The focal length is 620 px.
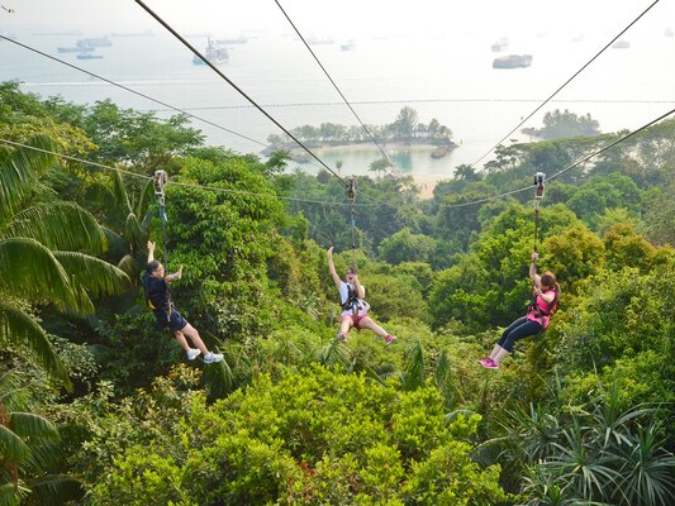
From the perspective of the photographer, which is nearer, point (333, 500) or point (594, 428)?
point (333, 500)

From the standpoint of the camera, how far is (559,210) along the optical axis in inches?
1018

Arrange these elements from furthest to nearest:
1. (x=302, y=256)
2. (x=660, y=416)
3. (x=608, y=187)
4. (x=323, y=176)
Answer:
(x=323, y=176), (x=608, y=187), (x=302, y=256), (x=660, y=416)

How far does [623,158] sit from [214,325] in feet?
158

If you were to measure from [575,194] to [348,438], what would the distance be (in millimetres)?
38349

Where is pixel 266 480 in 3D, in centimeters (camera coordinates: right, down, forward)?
(-57, 181, 490)

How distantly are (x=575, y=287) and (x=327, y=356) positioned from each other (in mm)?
6919

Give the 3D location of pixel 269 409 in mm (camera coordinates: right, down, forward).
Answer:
(-610, 1394, 5472)

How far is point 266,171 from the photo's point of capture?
20.3 m

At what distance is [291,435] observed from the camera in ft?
17.9

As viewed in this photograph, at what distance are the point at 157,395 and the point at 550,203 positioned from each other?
131 ft

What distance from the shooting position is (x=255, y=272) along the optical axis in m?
12.3

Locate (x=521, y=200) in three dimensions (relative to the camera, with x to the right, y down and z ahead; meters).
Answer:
(14.85, -4.25, 50.02)

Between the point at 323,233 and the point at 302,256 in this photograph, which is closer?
the point at 302,256

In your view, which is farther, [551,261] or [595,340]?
[551,261]

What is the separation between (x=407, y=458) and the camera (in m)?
5.37

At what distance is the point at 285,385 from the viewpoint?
18.9 feet

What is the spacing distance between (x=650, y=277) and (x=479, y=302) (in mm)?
14171

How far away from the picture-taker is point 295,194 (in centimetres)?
5092

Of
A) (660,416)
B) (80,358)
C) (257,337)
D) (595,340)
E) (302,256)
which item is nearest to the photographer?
(660,416)

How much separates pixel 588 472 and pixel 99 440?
511 centimetres

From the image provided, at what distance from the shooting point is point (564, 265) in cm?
1396

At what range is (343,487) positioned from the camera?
4.70m
